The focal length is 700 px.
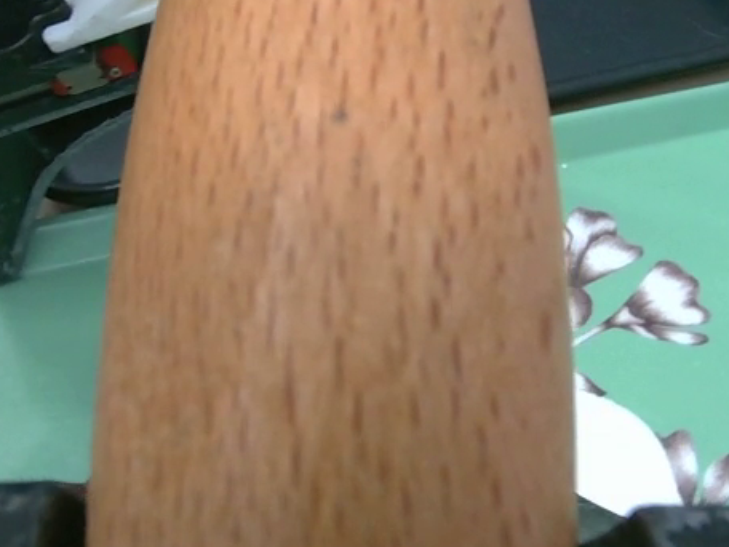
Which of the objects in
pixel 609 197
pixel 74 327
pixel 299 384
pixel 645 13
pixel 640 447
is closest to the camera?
pixel 299 384

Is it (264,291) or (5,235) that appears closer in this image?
(264,291)

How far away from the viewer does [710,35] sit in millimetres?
309

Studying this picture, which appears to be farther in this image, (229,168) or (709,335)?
(709,335)

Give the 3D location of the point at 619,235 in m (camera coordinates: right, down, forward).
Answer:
(0.095, -0.014, 0.258)

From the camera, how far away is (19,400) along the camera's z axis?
0.225m

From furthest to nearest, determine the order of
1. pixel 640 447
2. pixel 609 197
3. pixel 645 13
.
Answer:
pixel 645 13 → pixel 609 197 → pixel 640 447

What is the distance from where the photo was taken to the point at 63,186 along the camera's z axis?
0.251 m

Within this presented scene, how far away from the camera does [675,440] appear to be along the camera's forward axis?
0.219 m

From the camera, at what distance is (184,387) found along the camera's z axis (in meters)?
0.039

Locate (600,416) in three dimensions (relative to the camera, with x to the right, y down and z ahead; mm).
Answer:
(76, 46, 222)

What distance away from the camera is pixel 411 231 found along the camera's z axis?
0.041m

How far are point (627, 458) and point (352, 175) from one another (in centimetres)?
20.3

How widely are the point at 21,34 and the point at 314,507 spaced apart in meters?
0.138

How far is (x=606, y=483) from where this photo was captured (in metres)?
0.212

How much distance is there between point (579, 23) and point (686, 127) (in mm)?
73

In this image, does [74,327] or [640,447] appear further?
[74,327]

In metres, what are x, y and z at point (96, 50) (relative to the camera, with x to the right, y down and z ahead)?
(-0.057, -0.047, 0.145)

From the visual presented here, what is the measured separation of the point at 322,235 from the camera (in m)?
0.040

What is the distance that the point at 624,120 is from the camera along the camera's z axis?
273 millimetres

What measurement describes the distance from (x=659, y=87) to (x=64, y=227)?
0.244m
